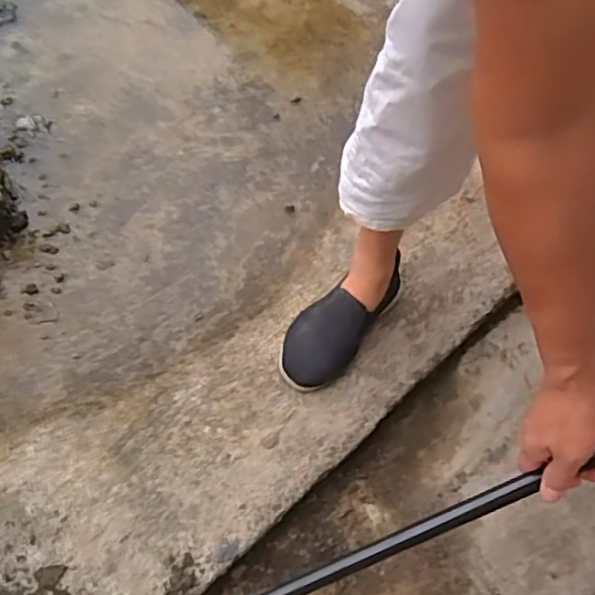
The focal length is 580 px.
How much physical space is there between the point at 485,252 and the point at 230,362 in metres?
0.448

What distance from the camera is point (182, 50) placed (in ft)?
3.749

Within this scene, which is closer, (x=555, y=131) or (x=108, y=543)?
(x=555, y=131)

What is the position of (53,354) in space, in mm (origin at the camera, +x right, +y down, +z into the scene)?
(-344, 82, 781)

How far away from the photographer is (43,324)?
0.800 m

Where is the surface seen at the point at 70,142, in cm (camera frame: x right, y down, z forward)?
(-39.1, -25.8, 98.2)

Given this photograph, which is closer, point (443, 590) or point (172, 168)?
point (443, 590)

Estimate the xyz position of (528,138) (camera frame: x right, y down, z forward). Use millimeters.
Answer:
(123, -84, 342)

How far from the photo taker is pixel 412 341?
86.3 centimetres

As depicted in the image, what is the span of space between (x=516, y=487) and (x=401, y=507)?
28.5 cm

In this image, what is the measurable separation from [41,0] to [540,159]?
1147mm

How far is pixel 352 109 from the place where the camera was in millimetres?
1093

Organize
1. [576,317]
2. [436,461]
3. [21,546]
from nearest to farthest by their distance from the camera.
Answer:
[576,317] → [21,546] → [436,461]

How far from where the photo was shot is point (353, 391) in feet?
2.660

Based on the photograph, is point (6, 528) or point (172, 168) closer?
point (6, 528)

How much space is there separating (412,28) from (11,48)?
2.914ft

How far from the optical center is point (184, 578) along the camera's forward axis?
2.145 feet

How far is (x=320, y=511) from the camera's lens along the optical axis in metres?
0.767

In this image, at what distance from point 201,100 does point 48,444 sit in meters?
0.669

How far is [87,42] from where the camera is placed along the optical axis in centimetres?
111.0

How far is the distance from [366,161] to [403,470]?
1.418 ft

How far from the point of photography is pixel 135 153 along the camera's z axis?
99.0cm

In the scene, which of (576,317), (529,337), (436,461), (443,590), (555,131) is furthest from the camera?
(529,337)
